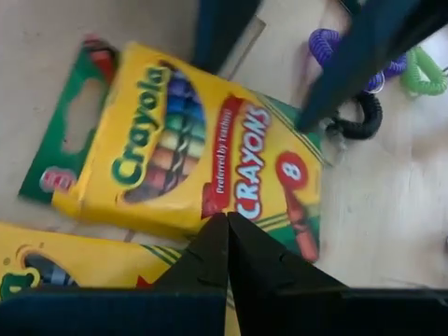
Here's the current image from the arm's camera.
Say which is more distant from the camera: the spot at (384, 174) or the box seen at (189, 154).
spot at (384, 174)
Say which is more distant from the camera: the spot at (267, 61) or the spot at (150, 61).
spot at (267, 61)
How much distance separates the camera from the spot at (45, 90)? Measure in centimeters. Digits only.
9.9
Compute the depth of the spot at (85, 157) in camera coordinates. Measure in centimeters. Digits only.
9.4
